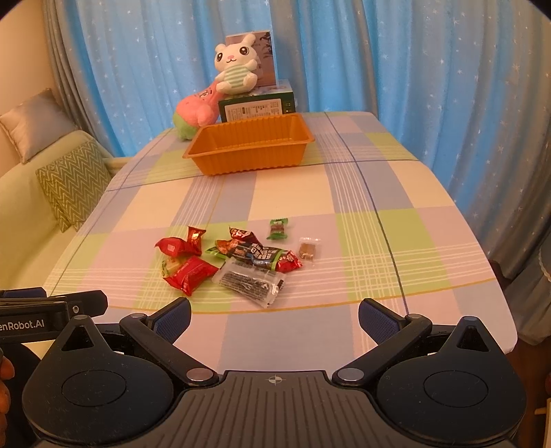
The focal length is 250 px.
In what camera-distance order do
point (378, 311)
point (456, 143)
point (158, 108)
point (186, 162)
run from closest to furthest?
point (378, 311) → point (186, 162) → point (456, 143) → point (158, 108)

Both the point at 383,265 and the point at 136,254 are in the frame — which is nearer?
the point at 383,265

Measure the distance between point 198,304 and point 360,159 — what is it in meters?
0.452

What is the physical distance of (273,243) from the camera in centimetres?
38.5

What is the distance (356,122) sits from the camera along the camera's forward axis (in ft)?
2.367

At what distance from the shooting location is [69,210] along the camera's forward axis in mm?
1002

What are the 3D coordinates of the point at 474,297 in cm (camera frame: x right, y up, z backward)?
(26.7, -7.9, -26.4)

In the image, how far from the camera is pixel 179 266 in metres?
0.361

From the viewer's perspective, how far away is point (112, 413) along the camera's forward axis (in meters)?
0.037

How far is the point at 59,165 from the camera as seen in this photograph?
936mm

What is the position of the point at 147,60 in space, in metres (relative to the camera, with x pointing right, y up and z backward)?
(-0.596, 0.834, -0.889)

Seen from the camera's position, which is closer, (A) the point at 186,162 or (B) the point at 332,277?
(B) the point at 332,277

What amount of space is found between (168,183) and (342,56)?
75.1cm

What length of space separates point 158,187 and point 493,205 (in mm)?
1298

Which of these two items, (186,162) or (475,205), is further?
(475,205)

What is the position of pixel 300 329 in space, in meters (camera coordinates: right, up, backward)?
(0.029, -0.103, -0.281)

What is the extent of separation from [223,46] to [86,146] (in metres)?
1.007

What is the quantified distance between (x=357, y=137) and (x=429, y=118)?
0.396 meters

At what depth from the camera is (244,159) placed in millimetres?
512

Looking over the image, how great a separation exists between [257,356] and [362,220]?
265 mm

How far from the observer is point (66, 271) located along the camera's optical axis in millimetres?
385

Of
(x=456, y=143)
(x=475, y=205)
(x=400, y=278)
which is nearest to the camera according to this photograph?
(x=400, y=278)

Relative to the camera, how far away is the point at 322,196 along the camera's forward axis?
45.6cm
